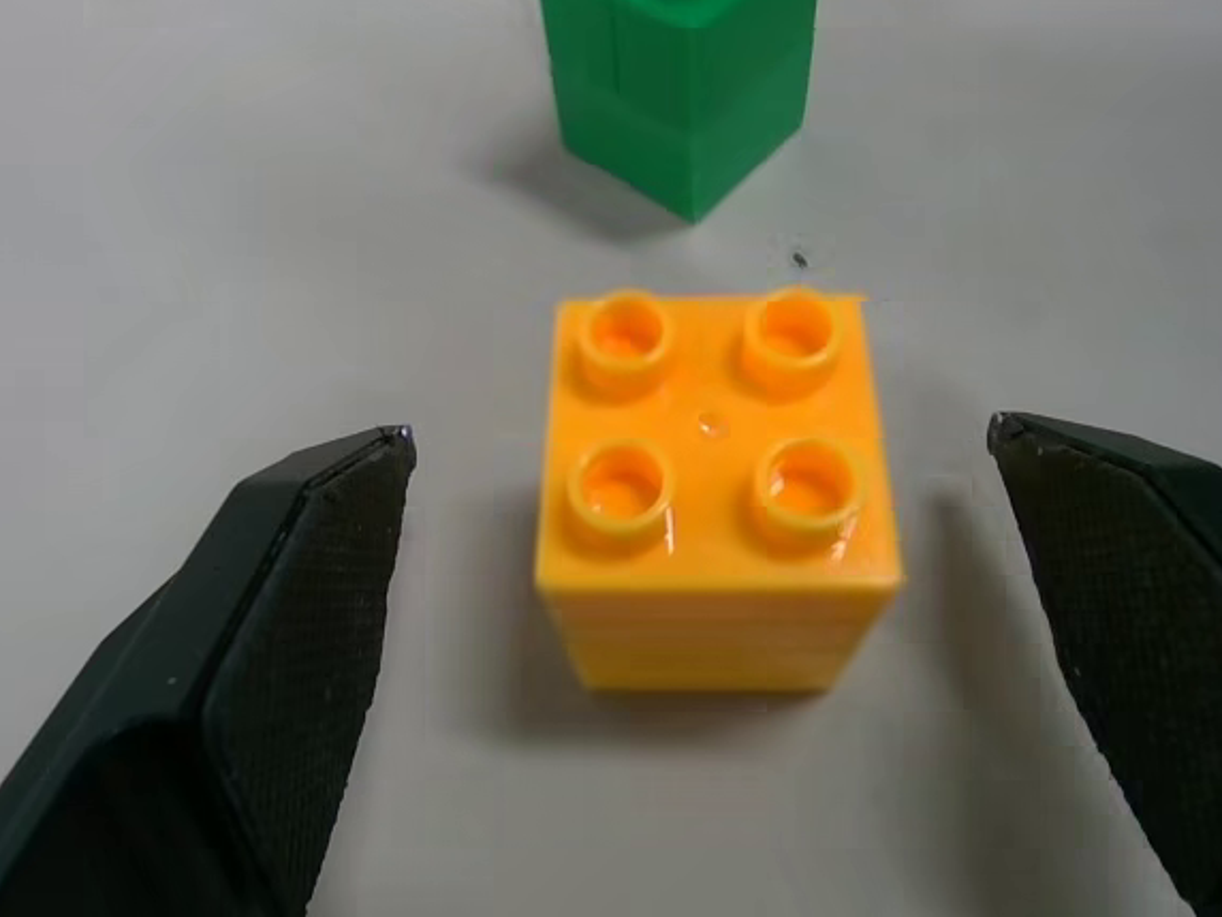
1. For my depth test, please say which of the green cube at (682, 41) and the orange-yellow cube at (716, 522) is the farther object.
It would be the green cube.
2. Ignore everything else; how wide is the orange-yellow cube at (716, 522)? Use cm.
Close to 3.3 cm.
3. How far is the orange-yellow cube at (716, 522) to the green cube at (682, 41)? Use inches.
I get 2.7 in.
